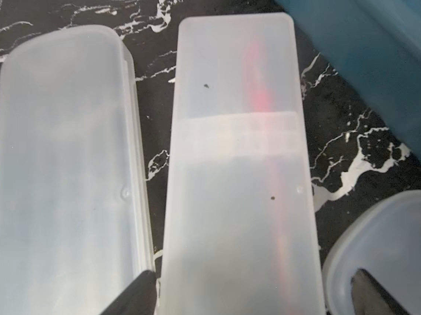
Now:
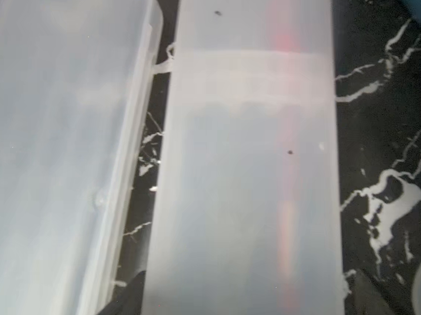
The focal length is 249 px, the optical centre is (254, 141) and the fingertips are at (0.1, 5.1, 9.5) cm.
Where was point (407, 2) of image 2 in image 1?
[315, 43]
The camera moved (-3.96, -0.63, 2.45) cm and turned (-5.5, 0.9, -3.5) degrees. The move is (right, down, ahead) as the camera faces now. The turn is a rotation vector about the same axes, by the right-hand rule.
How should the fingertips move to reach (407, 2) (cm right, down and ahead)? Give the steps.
Same point in image 1: (315, 43)
Lens distortion: small
Corrected for the turn = (315, 43) rotated by (5.5, -0.9, 3.5) degrees = (320, 19)
Parallax in x = 320 - 407 = -87 px
Pixels from centre = 320 - 254 = 66 px
Depth = (focal length * move right - pixels from centre * move ahead) / parallax = (249 * (-3.96) - 66 * 2.45) / (-87) = (-986.04 - 161.7) / (-87) = -1147.74 / (-87) = 13.2 cm
Right of the camera: about 8.2 cm
Down from the camera: about -6.9 cm
Offset = (right, down, depth) - fingertips = (8.2, -6.9, 13.2) - (0.1, 5.1, 9.5) = (8.1, -12.0, 3.7) cm
Is that point where the fingertips would close? no
